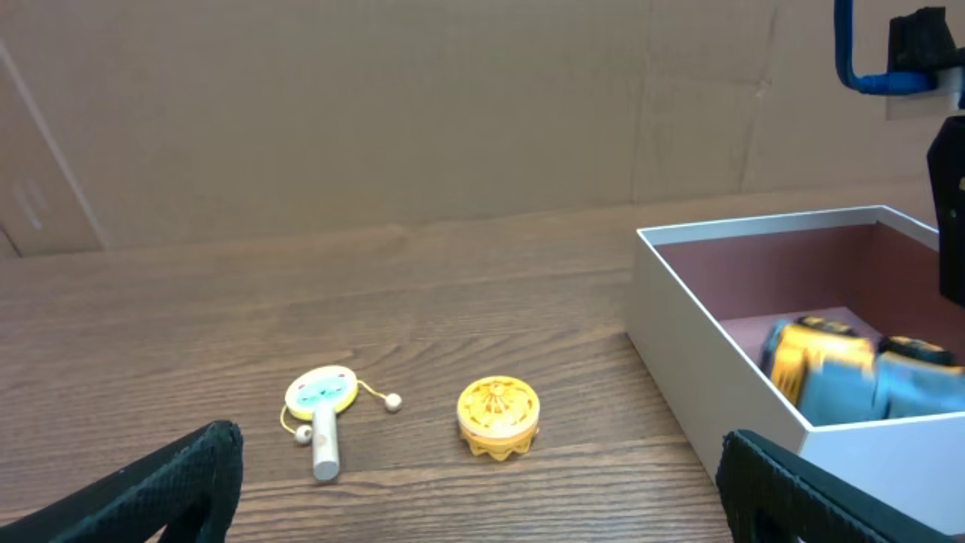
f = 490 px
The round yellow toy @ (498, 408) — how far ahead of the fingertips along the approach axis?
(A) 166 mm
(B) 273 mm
A

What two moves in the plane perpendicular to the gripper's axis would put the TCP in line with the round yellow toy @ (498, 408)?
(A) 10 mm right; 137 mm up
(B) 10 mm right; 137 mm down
B

